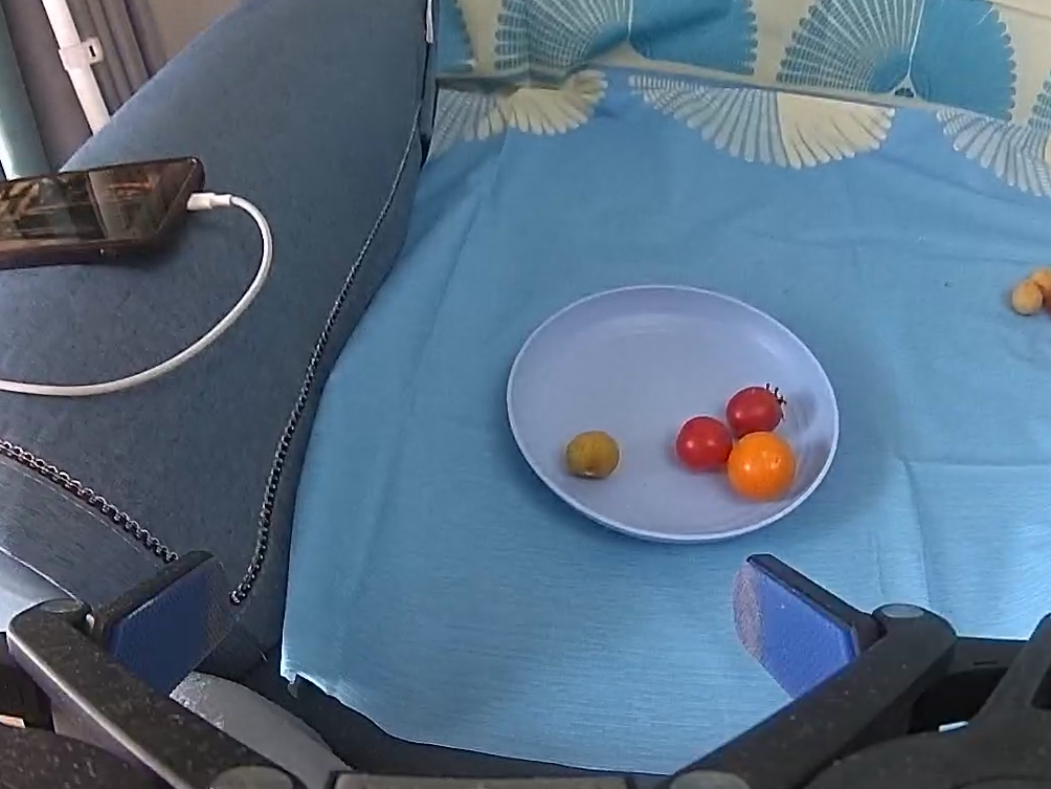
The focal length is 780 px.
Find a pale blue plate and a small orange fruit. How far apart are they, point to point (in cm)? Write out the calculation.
Pale blue plate: pixel (632, 359), depth ≈ 48.3 cm
Small orange fruit: pixel (760, 464), depth ≈ 39.4 cm
Gap in the image plane ≈ 7.8 cm
Depth gap = 48.3 − 39.4 = 8.9 cm
Total distance = √(gap in the image plane² + depth gap²) = √(7.8² + 8.9²) = 11.8 cm
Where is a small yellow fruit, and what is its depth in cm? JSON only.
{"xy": [591, 455], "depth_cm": 41.8}
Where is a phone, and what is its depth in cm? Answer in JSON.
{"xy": [120, 209], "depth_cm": 35.8}
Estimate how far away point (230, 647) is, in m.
0.335
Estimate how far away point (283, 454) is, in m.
0.411
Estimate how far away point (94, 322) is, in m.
0.327
